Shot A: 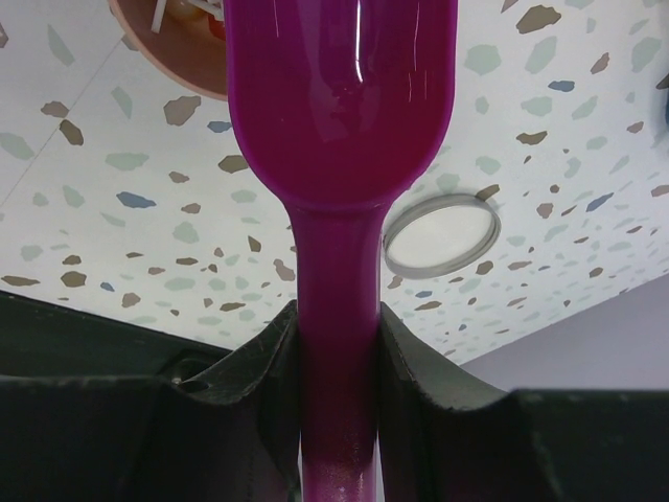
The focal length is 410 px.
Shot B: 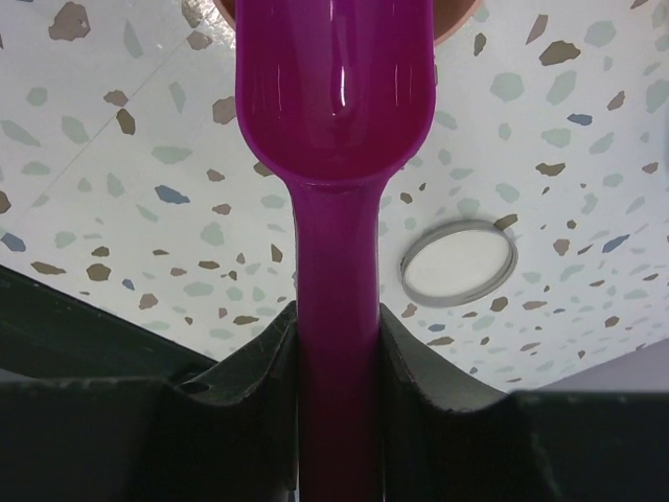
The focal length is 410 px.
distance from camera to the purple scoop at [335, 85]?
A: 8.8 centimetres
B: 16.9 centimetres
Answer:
A: 8.8 centimetres
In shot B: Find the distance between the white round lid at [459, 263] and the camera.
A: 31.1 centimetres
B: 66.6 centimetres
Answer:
A: 31.1 centimetres
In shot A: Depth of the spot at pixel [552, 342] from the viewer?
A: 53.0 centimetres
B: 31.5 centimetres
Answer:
A: 53.0 centimetres
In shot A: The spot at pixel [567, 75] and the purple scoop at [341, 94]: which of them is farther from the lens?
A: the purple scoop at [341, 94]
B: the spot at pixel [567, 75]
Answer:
B: the spot at pixel [567, 75]
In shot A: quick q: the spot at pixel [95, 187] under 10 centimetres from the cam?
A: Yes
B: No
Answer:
B: No
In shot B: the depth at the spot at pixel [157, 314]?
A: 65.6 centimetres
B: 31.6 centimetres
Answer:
B: 31.6 centimetres
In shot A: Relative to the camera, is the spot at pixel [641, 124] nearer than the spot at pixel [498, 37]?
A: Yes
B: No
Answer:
B: No
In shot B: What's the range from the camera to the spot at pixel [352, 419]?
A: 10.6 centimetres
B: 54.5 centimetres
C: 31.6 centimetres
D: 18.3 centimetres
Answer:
A: 10.6 centimetres
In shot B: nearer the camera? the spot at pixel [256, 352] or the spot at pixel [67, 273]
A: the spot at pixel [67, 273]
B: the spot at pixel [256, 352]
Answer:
B: the spot at pixel [256, 352]
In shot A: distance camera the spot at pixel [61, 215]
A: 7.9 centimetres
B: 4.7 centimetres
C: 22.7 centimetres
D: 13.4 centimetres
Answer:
C: 22.7 centimetres
